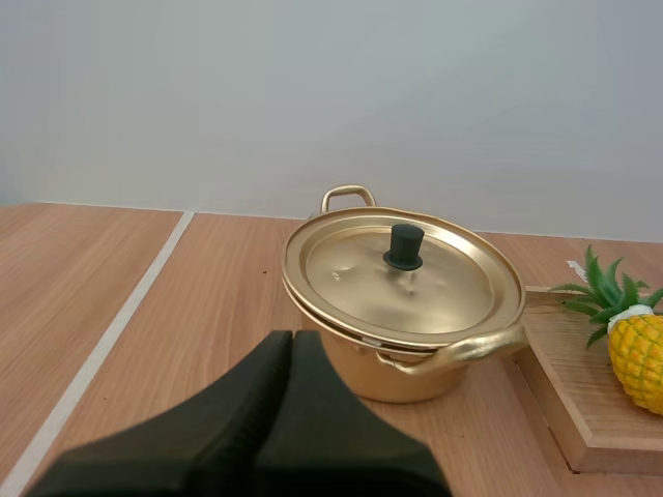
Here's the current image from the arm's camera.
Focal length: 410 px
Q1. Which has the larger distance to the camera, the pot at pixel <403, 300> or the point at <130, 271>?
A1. Farther: the point at <130, 271>

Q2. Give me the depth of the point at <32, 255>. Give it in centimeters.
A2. 39.0cm, roughly.

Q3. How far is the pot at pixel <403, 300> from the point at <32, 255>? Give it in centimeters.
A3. Around 36.5cm.

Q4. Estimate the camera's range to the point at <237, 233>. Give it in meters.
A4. About 0.458m.

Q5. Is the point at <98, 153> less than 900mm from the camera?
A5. yes

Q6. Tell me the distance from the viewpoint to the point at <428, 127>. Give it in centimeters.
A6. I'd say 44.5cm.

